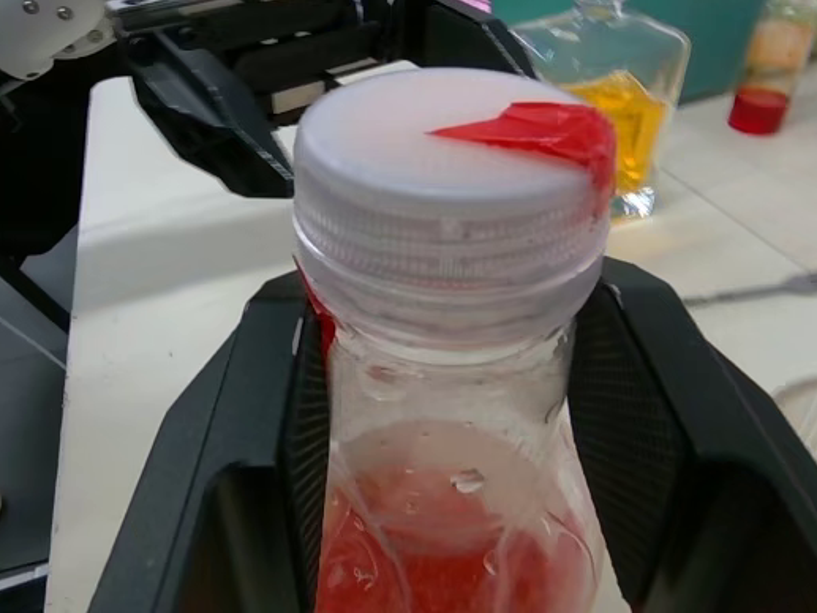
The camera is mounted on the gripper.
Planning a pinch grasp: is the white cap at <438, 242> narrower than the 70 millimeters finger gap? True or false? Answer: true
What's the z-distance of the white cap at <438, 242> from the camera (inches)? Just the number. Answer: 2.4
